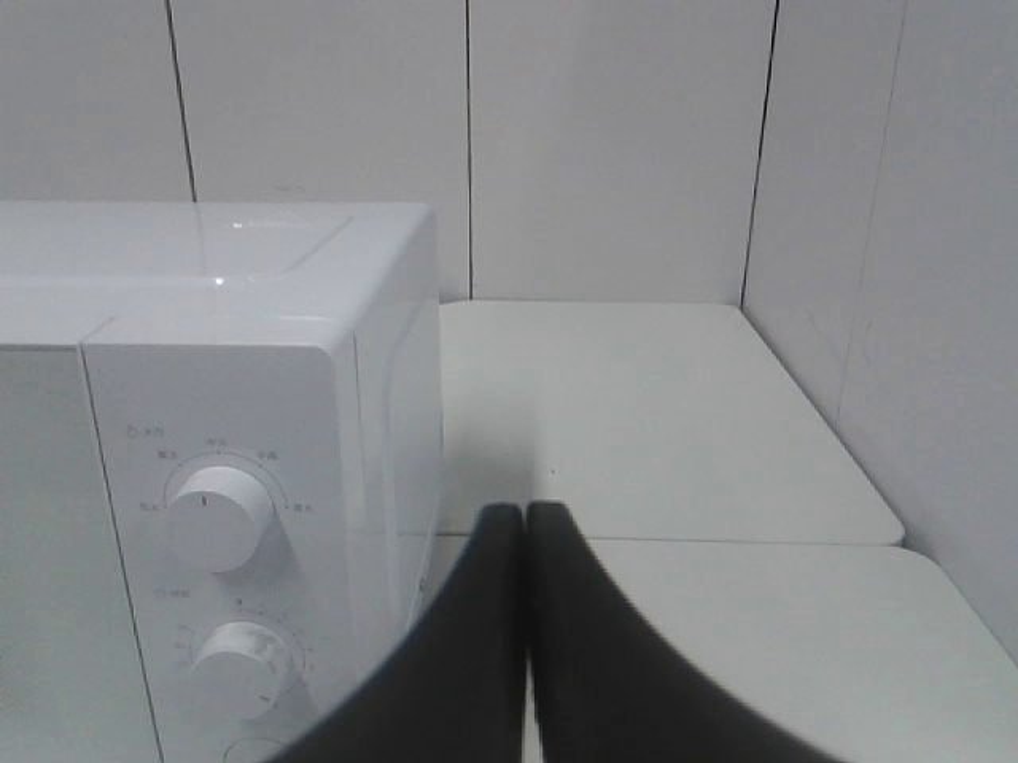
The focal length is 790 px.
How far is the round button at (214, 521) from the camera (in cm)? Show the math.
Physical size ≈ 4.2 cm
Edge pixels: (191, 564), (242, 471)
Size in pixels = √((242 − 191)² + (564 − 471)²) = 106 px
Distance = focal length × physical size ÷ size in pixels = 790 × 4.2 ÷ 106 = 31.3 cm
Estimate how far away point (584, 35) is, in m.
0.86
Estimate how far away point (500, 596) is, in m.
0.09
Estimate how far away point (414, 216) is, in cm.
47.0
